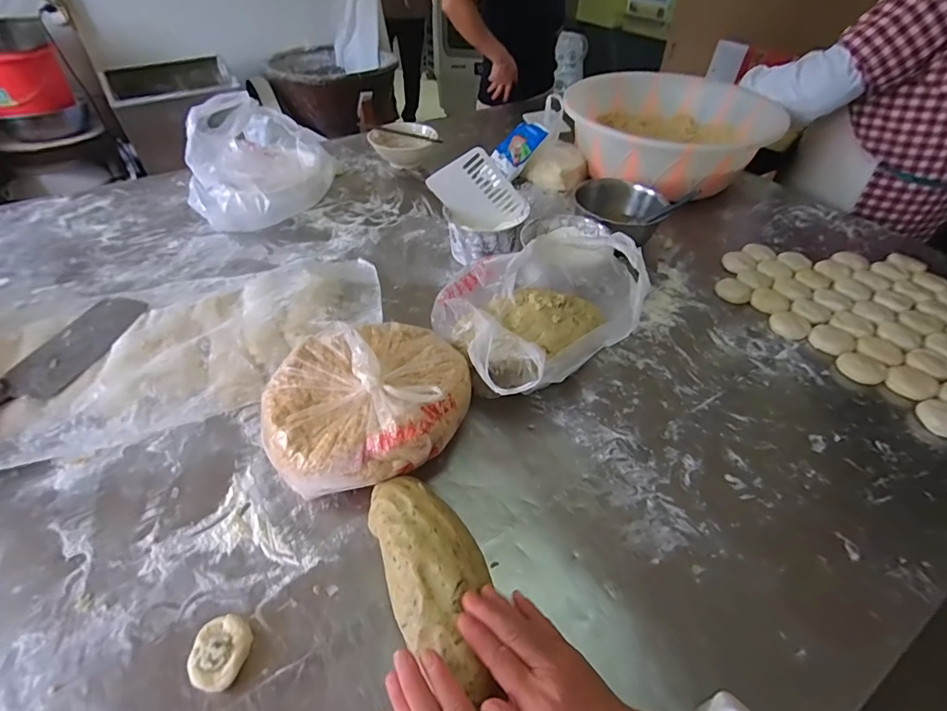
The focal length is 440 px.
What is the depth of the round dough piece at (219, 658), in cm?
39.8
